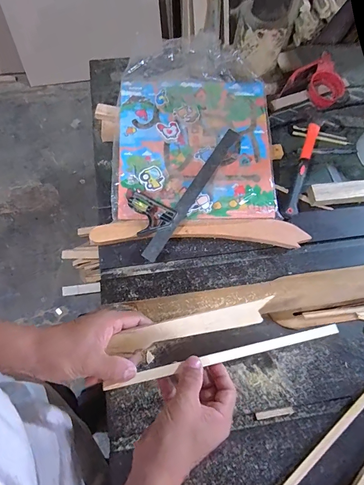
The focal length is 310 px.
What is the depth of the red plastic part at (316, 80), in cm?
69.9
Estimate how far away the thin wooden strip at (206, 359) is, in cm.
39.1
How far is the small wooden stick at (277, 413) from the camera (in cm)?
48.9
